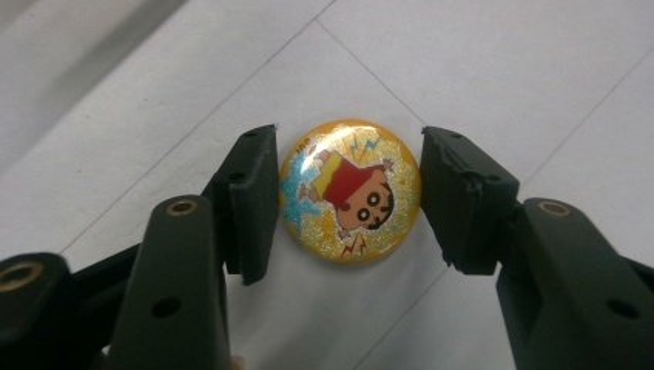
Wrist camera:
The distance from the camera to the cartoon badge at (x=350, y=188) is 9.5 cm.
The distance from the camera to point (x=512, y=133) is 11.5 cm.
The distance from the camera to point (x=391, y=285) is 10.9 cm.
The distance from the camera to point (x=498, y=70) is 11.7 cm.
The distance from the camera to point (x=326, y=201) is 9.4 cm.
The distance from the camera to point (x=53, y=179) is 11.1 cm.
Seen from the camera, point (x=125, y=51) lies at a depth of 11.6 cm.
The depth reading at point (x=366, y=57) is 11.7 cm.
